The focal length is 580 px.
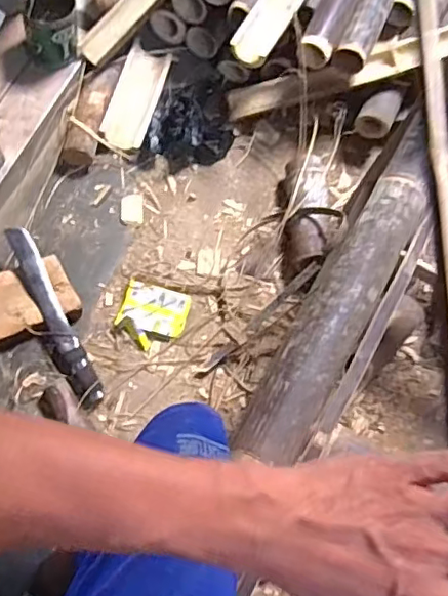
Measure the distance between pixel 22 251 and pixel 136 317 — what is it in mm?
227

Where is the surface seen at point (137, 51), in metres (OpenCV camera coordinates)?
(-0.174, -0.484, 1.147)

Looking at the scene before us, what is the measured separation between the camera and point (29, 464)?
10.96 inches

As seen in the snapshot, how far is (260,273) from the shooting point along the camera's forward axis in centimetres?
105.7

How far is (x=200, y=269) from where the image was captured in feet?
3.489

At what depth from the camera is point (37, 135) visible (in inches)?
41.80

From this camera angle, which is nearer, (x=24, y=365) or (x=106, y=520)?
(x=106, y=520)

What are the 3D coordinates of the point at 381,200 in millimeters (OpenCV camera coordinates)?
(196, -123, 777)

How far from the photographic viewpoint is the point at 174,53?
1174 mm

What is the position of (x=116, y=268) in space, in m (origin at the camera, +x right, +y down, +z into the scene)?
(-0.199, -0.052, 1.042)

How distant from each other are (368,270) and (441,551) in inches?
17.75

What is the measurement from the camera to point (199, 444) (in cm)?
56.9

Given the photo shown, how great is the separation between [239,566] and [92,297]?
76.6 cm

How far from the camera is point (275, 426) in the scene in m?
0.649

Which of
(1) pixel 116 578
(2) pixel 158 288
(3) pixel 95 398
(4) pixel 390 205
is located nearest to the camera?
(1) pixel 116 578

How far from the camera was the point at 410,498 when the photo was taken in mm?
325

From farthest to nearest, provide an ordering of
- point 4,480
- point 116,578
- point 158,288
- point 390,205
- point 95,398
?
point 158,288 → point 95,398 → point 390,205 → point 116,578 → point 4,480

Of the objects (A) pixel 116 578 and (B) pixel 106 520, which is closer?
(B) pixel 106 520

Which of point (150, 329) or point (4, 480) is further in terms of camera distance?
point (150, 329)

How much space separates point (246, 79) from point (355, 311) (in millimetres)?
656

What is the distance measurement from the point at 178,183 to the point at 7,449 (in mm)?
891

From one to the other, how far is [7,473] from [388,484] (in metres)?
0.205

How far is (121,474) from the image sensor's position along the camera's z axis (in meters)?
0.298
